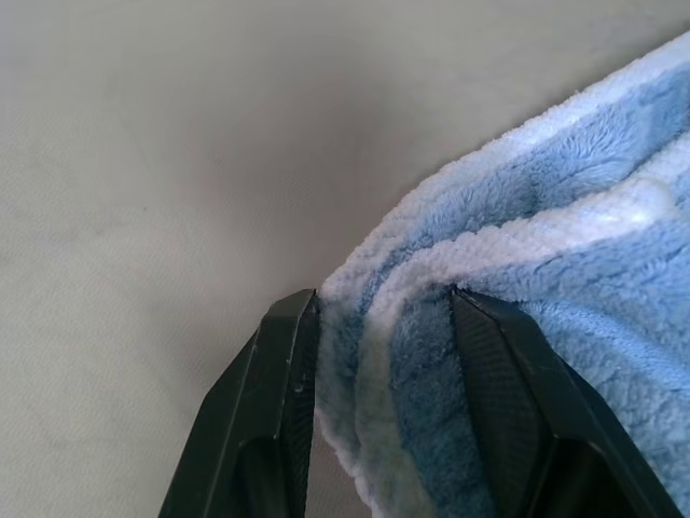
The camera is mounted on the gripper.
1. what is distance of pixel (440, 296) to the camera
3.7 inches.
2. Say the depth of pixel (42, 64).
4.5 inches.
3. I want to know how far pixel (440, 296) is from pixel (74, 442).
3.4 inches.
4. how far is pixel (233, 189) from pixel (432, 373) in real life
2.6 inches.
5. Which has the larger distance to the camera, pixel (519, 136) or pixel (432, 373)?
Pixel (519, 136).
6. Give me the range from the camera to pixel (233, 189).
4.3 inches.
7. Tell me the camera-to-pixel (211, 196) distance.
4.3 inches.
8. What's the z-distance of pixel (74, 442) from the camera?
3.6 inches.
